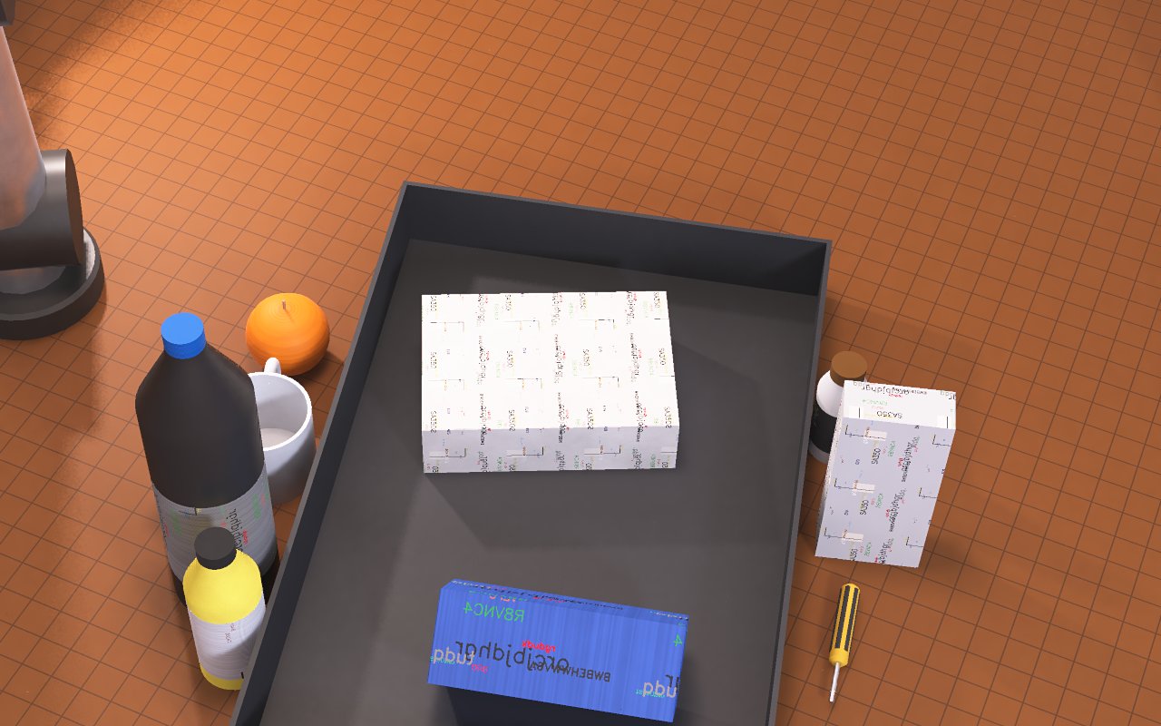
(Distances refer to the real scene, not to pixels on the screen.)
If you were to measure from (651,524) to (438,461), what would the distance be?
19.1cm

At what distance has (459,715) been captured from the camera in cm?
158.9

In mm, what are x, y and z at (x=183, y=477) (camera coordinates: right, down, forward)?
(-295, 85, 1497)

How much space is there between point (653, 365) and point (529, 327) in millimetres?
116

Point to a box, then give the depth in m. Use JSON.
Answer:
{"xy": [558, 649], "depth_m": 1.539}

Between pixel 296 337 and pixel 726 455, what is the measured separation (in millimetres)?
390

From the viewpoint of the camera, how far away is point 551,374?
1740 millimetres

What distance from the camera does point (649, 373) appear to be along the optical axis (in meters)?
1.744

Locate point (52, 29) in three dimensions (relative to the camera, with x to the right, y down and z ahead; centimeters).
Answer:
(-55.3, -34.9, 210.9)

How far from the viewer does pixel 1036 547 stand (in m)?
1.714

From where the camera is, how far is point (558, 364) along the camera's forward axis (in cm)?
174.8

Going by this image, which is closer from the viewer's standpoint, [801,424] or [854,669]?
[854,669]

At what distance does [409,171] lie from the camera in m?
1.987

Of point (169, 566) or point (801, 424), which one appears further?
point (801, 424)

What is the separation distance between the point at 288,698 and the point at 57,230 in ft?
1.547

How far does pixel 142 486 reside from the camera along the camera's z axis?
1729 millimetres

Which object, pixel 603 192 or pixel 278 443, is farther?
pixel 603 192

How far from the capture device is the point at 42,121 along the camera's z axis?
6.623 ft
